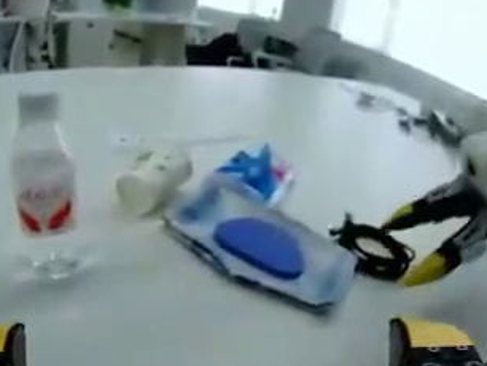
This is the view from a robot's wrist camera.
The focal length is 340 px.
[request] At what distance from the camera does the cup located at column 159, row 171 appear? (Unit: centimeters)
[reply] ~39.9 centimeters
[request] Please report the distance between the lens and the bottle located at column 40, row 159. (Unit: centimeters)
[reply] ~23.5 centimeters
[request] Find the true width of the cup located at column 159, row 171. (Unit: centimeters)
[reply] ~5.9 centimeters
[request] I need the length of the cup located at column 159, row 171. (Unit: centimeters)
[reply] ~10.2 centimeters
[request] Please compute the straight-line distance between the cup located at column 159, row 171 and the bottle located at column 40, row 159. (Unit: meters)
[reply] ~0.180 meters
